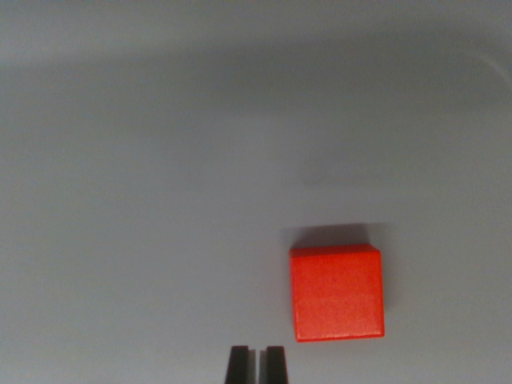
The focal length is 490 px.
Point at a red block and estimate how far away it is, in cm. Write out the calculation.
Position in the image: (337, 280)
Endpoints: (334, 247), (340, 338)
Span in pixels = sqrt((340 - 334)**2 + (338 - 247)**2) = 91 px
Real span ~ 4.6 cm
Distance = focal length * real span / span in pixels = 490 * 4.6 / 91 = 24.8 cm
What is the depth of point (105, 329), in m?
0.26
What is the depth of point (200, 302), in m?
0.27
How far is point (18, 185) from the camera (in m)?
0.26
